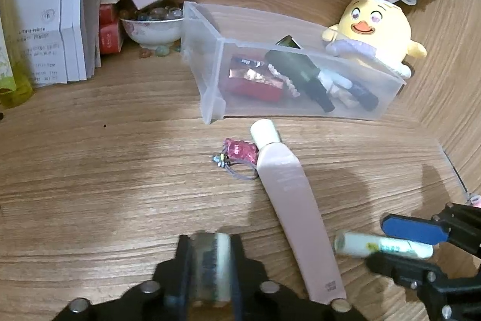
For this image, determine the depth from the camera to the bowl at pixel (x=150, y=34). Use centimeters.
25.7 centimeters
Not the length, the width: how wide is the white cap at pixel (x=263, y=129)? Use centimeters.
1.9 centimeters
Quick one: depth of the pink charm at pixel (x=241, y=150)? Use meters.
0.180 meters
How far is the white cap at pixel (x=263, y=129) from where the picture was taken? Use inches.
7.0 inches
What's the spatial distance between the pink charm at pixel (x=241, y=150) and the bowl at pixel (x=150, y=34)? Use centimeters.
21.2 centimeters
